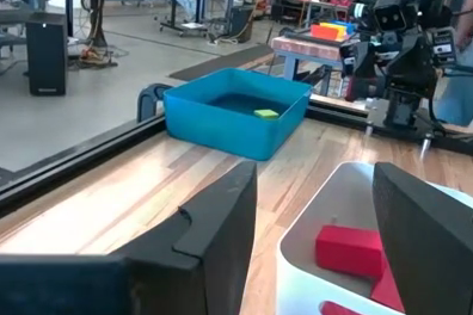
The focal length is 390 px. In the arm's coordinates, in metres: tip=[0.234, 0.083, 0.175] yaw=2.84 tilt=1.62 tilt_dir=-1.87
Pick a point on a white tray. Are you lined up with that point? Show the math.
White tray: at (319, 224)
Going straight down, the gripper lands: below the picture
Offset right in the picture ≈ 0.042 m
Offset up in the picture ≈ 0.227 m
Picture right, in the arm's axes = (cos(yaw), sin(yaw)) = (cos(2.84), sin(2.84)) = (-0.955, 0.297)
Picture up, in the arm's axes = (-sin(yaw), cos(yaw)) = (-0.297, -0.955)
Move = offset right × picture right + offset up × picture up = 0.042 × (-0.955, 0.297) + 0.227 × (-0.297, -0.955) = (-0.108, -0.204) m
Goal = tip + move = (0.234, 0.083) + (-0.108, -0.204) = (0.126, -0.121) m
Distance to move = √((-0.108)² + (-0.204)²) = 0.231 m
Lined up (within 0.02 m)? 0.231 ≥ 0.02, so no
